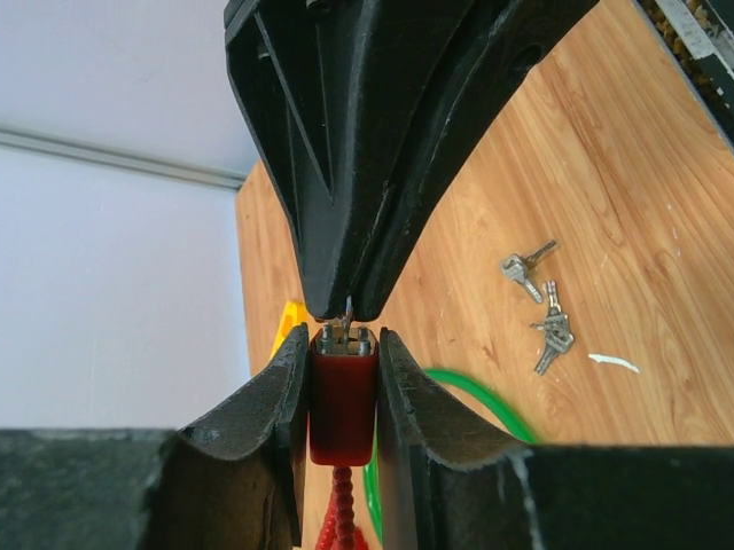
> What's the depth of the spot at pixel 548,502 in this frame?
Around 35 mm.
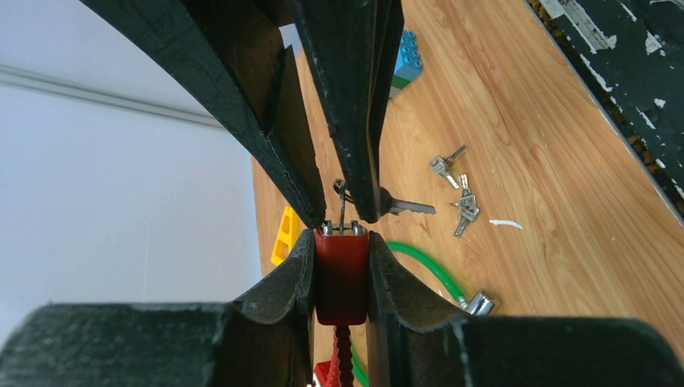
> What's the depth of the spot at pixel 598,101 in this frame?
Around 276 mm.
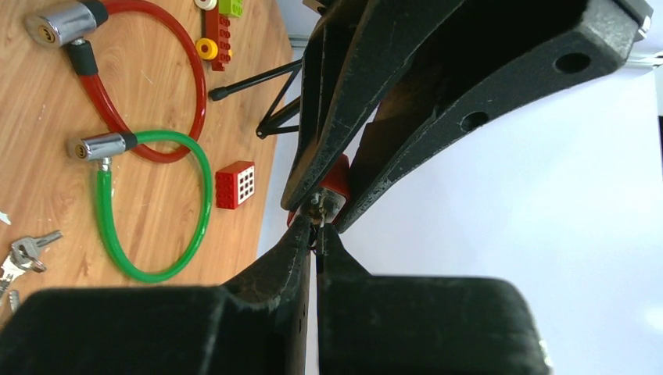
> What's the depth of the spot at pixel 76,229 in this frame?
Around 298 mm.
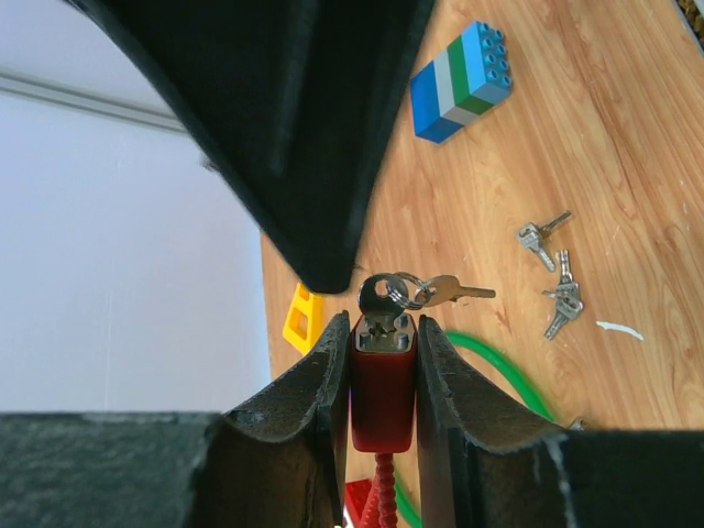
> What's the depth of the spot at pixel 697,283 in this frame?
Around 262 mm.
